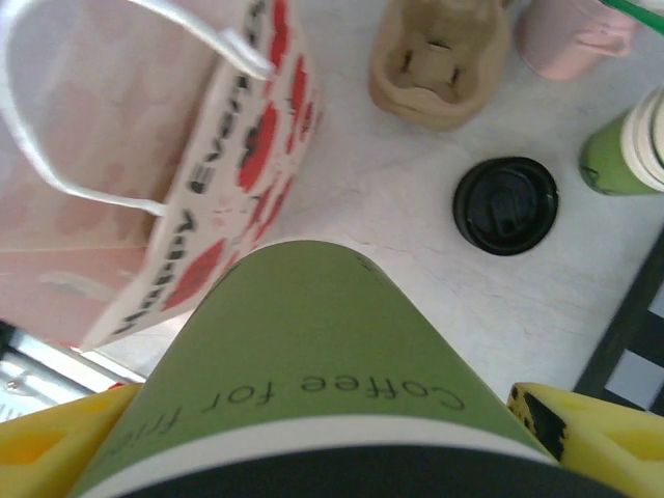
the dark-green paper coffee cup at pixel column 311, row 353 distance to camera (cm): 6.6
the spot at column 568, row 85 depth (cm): 40.3
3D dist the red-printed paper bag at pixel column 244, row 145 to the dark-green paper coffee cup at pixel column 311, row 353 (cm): 17.5
